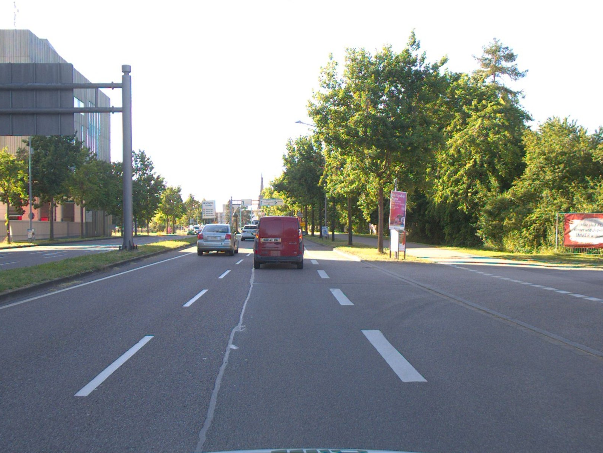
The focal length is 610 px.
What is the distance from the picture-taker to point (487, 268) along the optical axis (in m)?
21.1

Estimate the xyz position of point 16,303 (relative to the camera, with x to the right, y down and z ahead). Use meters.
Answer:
(-5.32, 1.36, 11.23)

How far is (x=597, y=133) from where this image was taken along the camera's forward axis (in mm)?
33820

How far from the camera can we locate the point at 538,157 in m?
33.2

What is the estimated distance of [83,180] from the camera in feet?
213

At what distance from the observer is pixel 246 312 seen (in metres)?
10.7

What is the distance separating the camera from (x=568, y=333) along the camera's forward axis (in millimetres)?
9046

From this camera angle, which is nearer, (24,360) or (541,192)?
(24,360)

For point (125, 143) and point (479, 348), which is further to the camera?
point (125, 143)

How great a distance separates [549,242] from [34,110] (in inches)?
962

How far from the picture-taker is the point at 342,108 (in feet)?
96.9

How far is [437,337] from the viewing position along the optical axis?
8.61 meters

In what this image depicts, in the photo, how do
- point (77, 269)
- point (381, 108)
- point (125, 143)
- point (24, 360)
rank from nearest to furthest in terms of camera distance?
point (24, 360) < point (77, 269) < point (125, 143) < point (381, 108)

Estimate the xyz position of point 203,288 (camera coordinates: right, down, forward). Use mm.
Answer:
(-2339, 1407, 14482)

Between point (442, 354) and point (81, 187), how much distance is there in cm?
6667

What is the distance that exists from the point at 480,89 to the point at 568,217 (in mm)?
18777

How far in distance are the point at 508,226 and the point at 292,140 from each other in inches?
1967

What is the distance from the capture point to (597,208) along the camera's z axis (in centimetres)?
2841

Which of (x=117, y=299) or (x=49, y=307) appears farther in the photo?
(x=117, y=299)

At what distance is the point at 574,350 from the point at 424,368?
252cm

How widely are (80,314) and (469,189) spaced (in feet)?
110

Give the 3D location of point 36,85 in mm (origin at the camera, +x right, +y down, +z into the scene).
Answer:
(-11417, -5774, 25937)

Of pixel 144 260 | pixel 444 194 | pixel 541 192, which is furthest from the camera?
pixel 444 194
